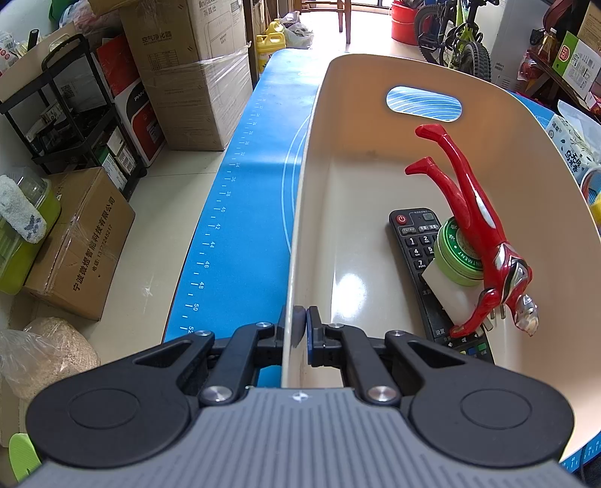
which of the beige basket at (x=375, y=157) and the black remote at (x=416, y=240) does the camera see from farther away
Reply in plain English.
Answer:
The beige basket, I'd say.
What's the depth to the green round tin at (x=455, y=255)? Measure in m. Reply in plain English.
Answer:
Around 0.155m.
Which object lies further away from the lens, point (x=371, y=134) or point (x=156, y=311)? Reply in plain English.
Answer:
The more distant is point (x=156, y=311).
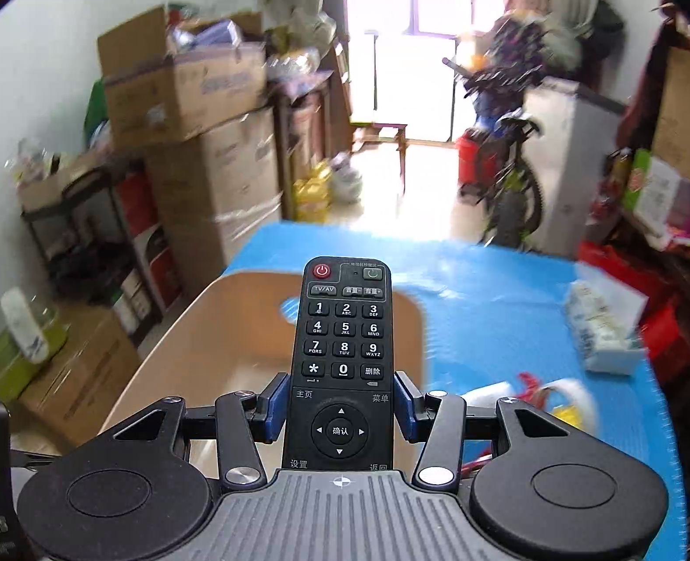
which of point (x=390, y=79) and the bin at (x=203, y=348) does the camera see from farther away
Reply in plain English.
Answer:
Point (x=390, y=79), I'd say.
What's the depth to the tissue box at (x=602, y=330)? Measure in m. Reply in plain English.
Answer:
Around 0.312m.
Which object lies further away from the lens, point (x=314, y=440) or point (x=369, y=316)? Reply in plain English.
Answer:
The more distant is point (x=369, y=316).
